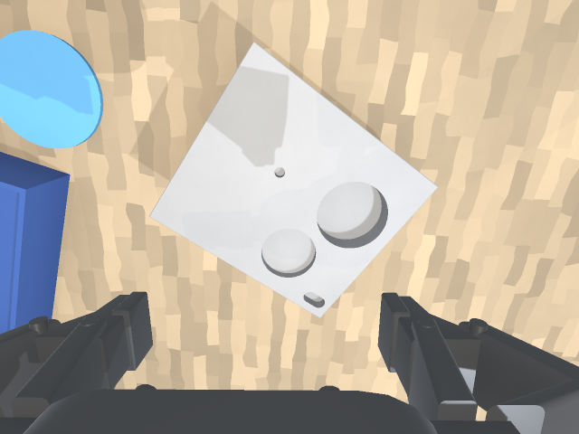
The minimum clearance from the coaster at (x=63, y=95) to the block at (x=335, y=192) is 8.3 cm.
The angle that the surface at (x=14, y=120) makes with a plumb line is 90°.
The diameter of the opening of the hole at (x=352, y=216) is 4.9 cm.
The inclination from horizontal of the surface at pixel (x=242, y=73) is 0°.
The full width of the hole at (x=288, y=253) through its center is 3.9 cm.
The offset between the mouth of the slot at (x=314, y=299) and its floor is 0.8 cm.
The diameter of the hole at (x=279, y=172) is 0.7 cm.
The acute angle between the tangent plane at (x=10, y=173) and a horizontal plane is 90°.
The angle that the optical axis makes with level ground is 70°.
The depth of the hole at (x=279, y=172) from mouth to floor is 0.6 cm.
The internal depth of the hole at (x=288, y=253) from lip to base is 0.6 cm.
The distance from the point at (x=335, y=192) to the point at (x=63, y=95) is 22.9 cm.
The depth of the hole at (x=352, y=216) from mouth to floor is 1.5 cm.
